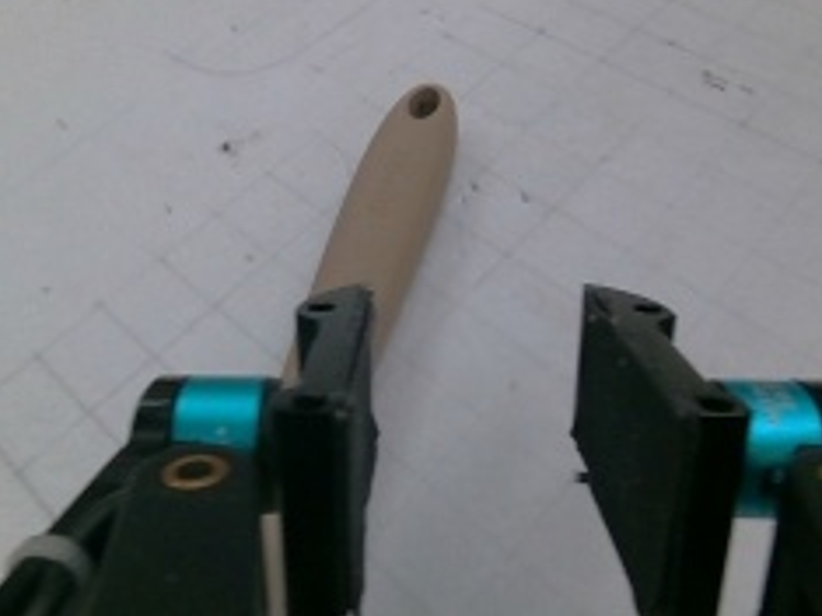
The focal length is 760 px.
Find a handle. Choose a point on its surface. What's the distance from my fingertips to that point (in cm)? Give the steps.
Where the fingertips would meet: at (467, 365), depth ≈ 11.4 cm
Handle: at (393, 194), depth ≈ 19.2 cm
Forward = object depth - fingertip depth = 19.2 - 11.4 = 7.8 cm
Right of the fingertips ≈ -1.2 cm
Down from the fingertips ≈ -3.8 cm
Straight-line distance = √(forward² + right² + down²) = √(7.8² + (-1.2)² + (-3.8)²) = 8.8 cm
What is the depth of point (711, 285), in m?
0.185
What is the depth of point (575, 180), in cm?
20.7
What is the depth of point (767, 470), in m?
0.077
